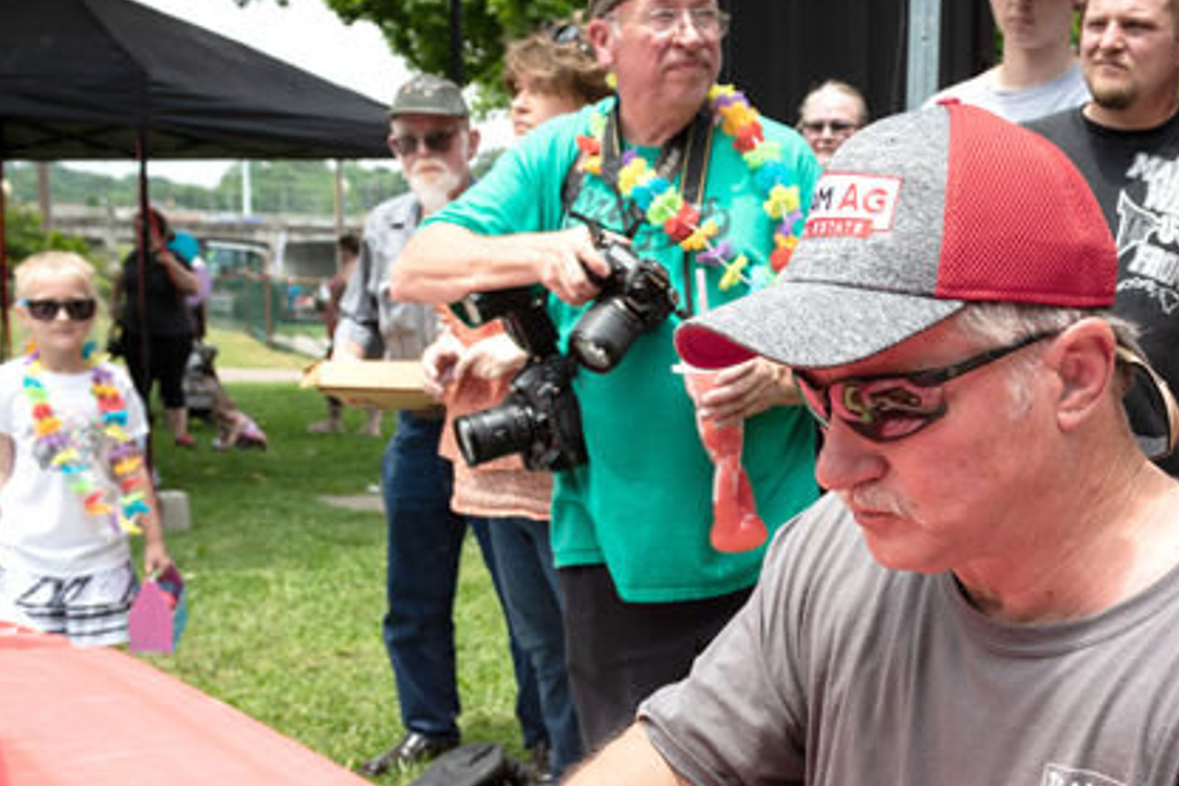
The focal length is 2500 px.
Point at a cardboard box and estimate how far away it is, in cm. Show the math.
Location: (371, 383)
Opposite edges: (306, 374), (439, 405)
Apparent span = √((439 - 306)² + (405 - 374)²) = 137 px
Real span ≈ 21.6 cm
Distance = focal length × real span / apparent span = 2500 × 21.6 / 137 = 394.2 cm
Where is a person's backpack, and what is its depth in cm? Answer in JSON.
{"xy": [470, 784], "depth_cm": 411.6}
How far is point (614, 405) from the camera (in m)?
3.23
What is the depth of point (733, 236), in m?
3.22
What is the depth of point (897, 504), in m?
2.09
